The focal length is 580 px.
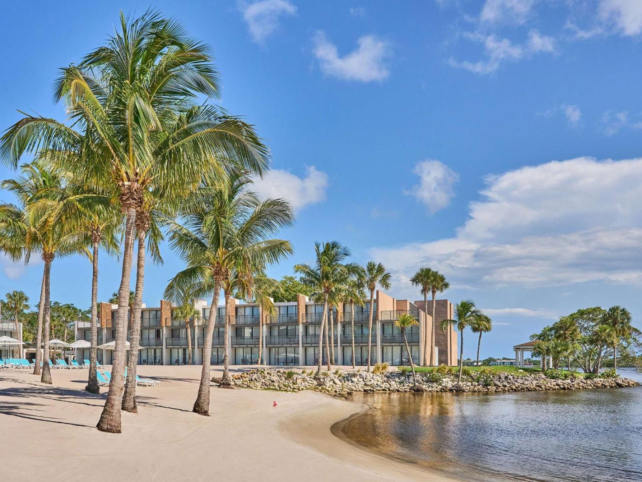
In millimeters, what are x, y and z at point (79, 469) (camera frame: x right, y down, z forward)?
(-3807, 3613, 9115)

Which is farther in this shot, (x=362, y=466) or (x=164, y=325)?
(x=164, y=325)

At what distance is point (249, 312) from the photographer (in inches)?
2524

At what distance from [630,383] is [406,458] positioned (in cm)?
5460

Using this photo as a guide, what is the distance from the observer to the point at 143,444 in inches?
468

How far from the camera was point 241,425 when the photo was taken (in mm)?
17576

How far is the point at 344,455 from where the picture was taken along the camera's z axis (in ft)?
47.7

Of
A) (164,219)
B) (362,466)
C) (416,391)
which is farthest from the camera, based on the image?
(416,391)

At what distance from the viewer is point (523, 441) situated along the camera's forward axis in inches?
783

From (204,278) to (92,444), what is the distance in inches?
485

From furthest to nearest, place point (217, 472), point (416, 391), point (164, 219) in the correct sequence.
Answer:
point (416, 391)
point (164, 219)
point (217, 472)

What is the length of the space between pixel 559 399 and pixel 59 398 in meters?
33.2

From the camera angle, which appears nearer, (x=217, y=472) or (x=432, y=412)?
(x=217, y=472)

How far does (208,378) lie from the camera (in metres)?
19.0

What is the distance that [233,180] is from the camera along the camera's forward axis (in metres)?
18.6

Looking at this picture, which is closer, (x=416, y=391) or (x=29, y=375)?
(x=29, y=375)

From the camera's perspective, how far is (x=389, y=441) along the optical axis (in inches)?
723

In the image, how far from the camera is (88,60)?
14.0 metres

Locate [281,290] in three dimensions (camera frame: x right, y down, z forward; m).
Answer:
(-3.52, 4.40, 51.15)

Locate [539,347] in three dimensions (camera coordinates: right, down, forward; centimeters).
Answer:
(2366, 1153, 6212)

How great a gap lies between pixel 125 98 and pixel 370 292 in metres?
44.5

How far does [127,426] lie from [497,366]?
49.6 metres

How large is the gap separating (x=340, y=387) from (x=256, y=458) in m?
27.2
